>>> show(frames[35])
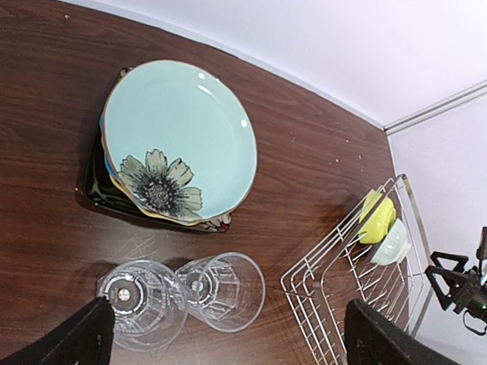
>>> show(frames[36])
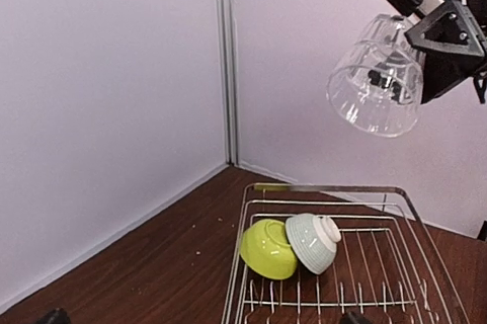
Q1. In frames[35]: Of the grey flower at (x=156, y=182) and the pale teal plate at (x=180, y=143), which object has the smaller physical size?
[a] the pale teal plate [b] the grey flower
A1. [b]

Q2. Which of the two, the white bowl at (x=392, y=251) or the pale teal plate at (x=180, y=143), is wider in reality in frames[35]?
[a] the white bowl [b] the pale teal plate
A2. [b]

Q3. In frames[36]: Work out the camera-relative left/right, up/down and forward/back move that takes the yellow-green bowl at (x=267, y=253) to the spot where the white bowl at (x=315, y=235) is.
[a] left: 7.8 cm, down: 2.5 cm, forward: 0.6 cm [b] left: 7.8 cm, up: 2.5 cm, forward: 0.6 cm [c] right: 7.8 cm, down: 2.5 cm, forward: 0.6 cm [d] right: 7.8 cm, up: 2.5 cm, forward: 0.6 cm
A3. [d]

